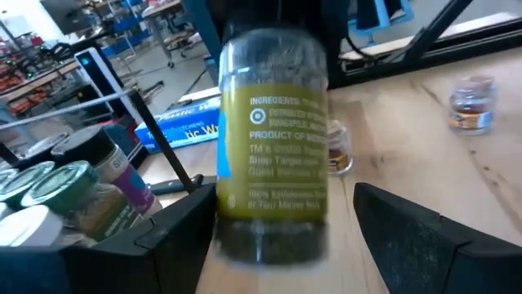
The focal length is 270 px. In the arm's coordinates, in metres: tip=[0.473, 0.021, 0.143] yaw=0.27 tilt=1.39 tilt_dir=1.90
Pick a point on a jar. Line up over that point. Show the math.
Jar: pixel (474, 97)
Going straight down, the gripper lands at: (287, 195)
Offset right in the image: about 0.198 m
Offset up in the image: about 0.185 m
Image right, in the arm's axes = (cos(yaw), sin(yaw)) = (cos(0.27), sin(0.27)) = (0.964, 0.267)
Image up, in the arm's axes = (-sin(yaw), cos(yaw)) = (-0.267, 0.964)
Move = offset right * image right + offset up * image up = 0.198 * (0.964, 0.267) + 0.185 * (-0.267, 0.964) = (0.141, 0.231) m
Target = tip + move = (0.473, 0.021) + (0.141, 0.231) = (0.614, 0.252) m
Distance to move = sqrt(0.141^2 + 0.231^2) = 0.271 m
Lined up before the move (within 0.02 m)? 0.271 >= 0.02, so no
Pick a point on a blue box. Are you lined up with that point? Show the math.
Blue box: pixel (188, 123)
Going straight down, the gripper lands at: (287, 195)
Offset right in the image: about -0.181 m
Offset up in the image: about 0.348 m
Image right, in the arm's axes = (cos(yaw), sin(yaw)) = (cos(0.27), sin(0.27)) = (0.964, 0.267)
Image up, in the arm's axes = (-sin(yaw), cos(yaw)) = (-0.267, 0.964)
Move = offset right * image right + offset up * image up = -0.181 * (0.964, 0.267) + 0.348 * (-0.267, 0.964) = (-0.267, 0.287) m
Target = tip + move = (0.473, 0.021) + (-0.267, 0.287) = (0.206, 0.308) m
Distance to move = sqrt((-0.267)^2 + 0.287^2) = 0.392 m
Lined up (within 0.02 m)? 0.392 >= 0.02, so no
